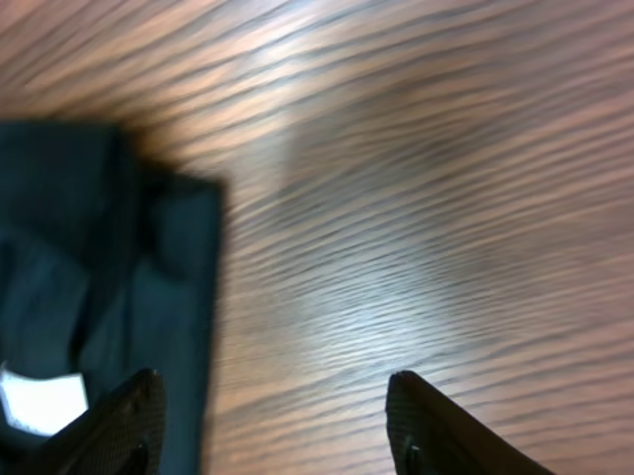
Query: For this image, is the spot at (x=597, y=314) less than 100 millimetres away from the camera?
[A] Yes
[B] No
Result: B
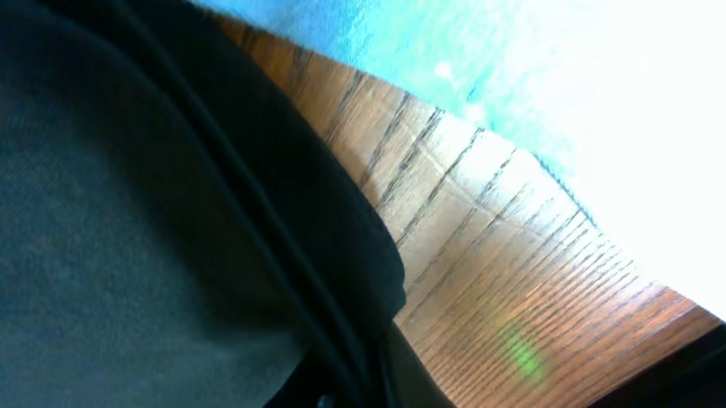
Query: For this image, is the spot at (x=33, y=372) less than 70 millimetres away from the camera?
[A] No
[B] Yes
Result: A
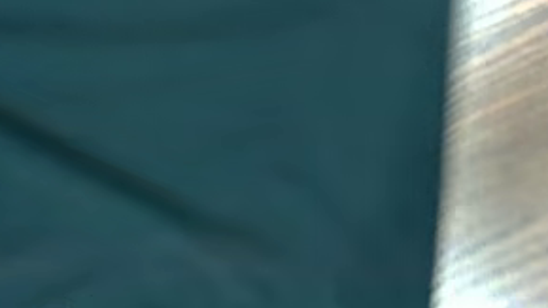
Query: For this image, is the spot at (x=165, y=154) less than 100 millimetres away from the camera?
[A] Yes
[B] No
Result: B
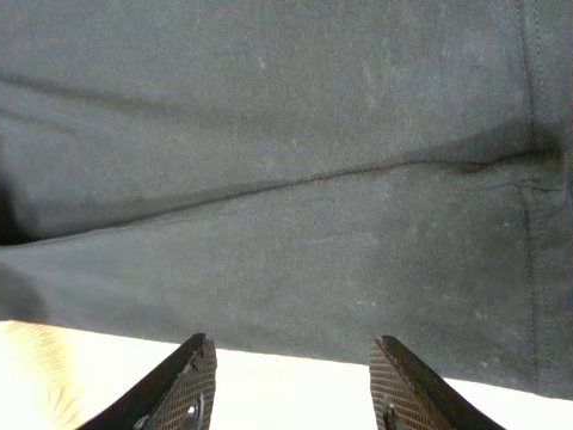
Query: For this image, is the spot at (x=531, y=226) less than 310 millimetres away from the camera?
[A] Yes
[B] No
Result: A
